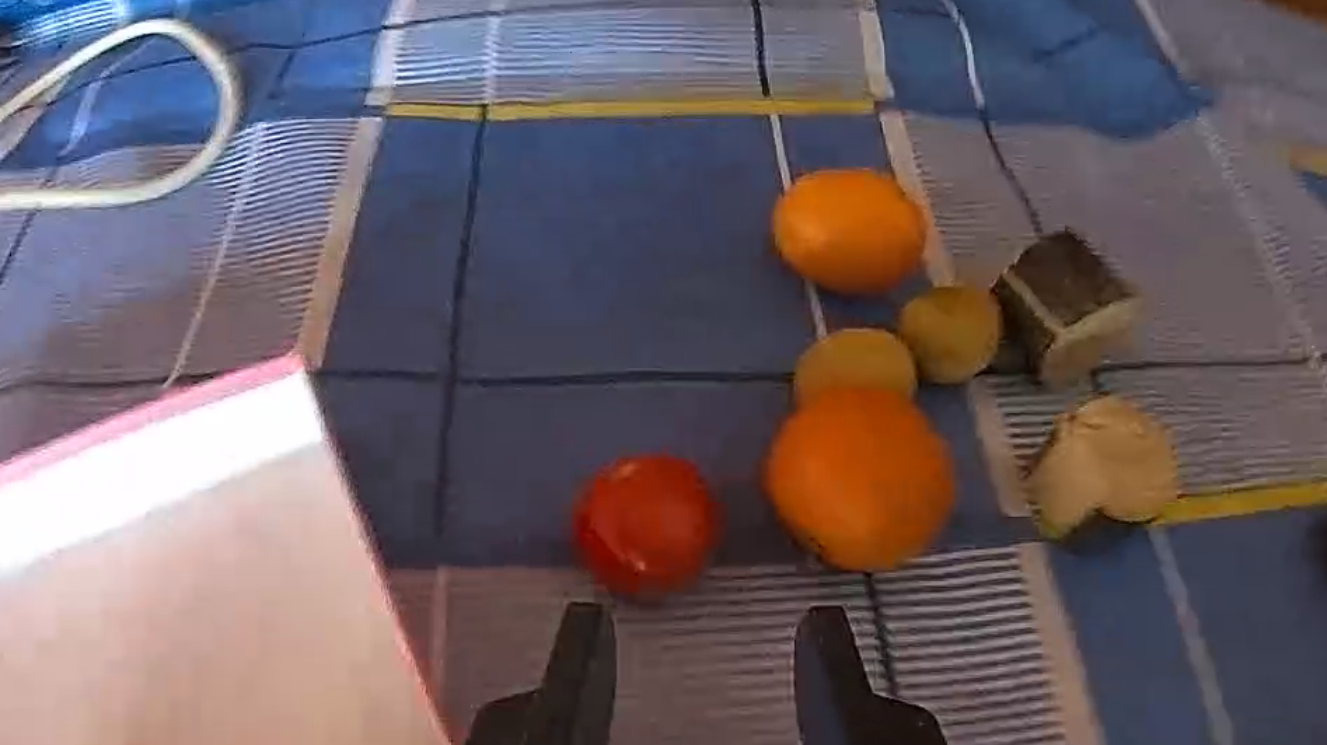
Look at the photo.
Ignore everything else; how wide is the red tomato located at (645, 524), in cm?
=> approximately 3.0 cm
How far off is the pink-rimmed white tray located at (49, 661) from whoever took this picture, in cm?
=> approximately 14.7 cm
